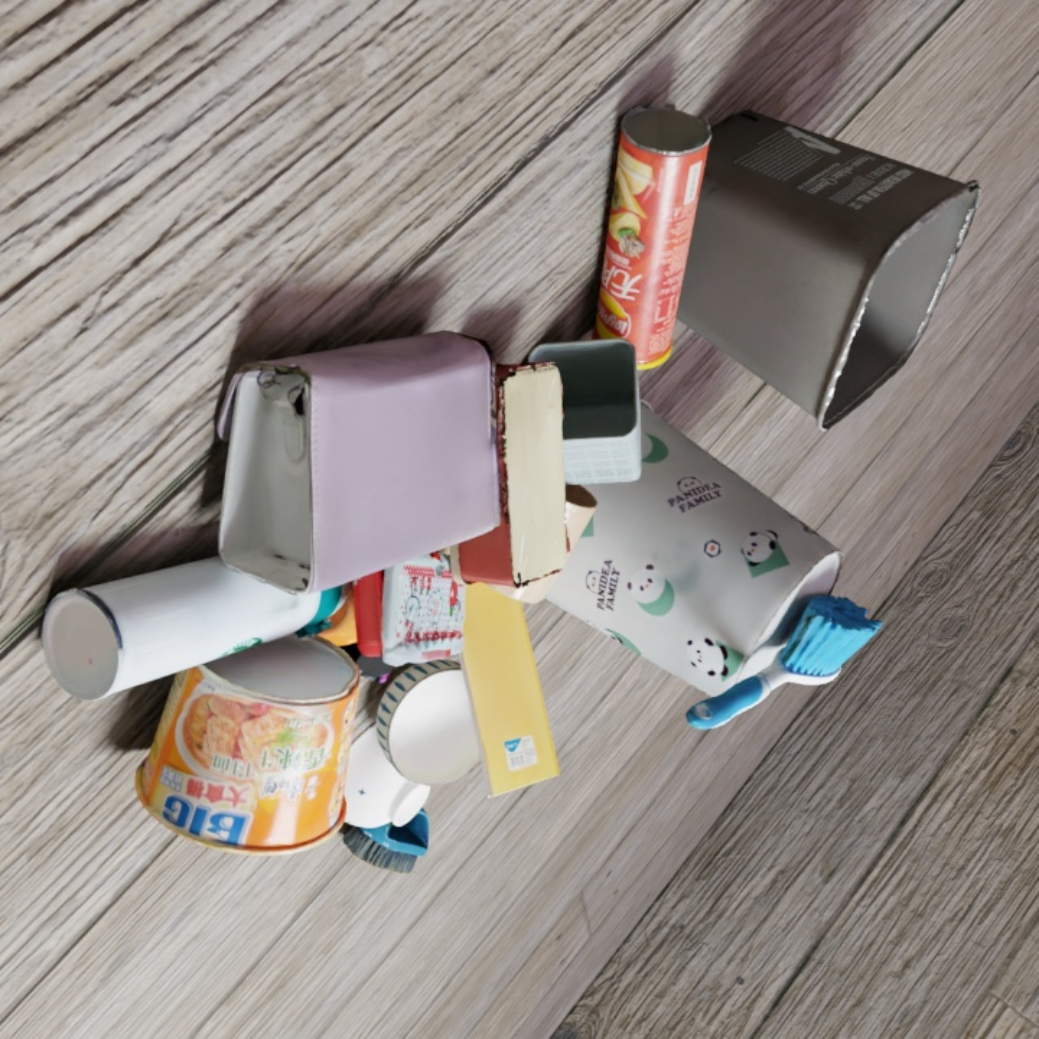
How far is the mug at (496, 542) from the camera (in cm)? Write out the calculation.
Edges: (454, 581), (597, 503)
True span parallel to the image plane ≈ 14.4 cm
Span in the image = √((597 - 454)² + (581 - 503)²) = 163 px
Focal length ≈ 1320 px
Depth = focal length × true span / span in the image = 1320 × 14.4 / 163 = 116.6 cm
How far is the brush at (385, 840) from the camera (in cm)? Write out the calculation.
Edges: (341, 841), (429, 824)
True span parallel to the image plane ≈ 9.1 cm
Span in the image = √((429 - 341)² + (841 - 824)²) = 90 px
Depth = focal length × true span / span in the image = 1320 × 9.1 / 90 = 133.5 cm
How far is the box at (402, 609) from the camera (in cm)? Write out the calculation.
Edges: (417, 557), (417, 663)
True span parallel to the image plane ≈ 8.0 cm
Span in the image = 663 - 557 = 106 px
Depth = focal length × true span / span in the image = 1320 × 8.0 / 106 = 99.6 cm
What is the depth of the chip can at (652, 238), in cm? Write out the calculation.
Edges: (684, 112), (637, 367)
True span parallel to the image plane ≈ 21.1 cm
Span in the image = √((684 - 637)² + (367 - 112)²) = 259 px
Depth = focal length × true span / span in the image = 1320 × 21.1 / 259 = 107.5 cm
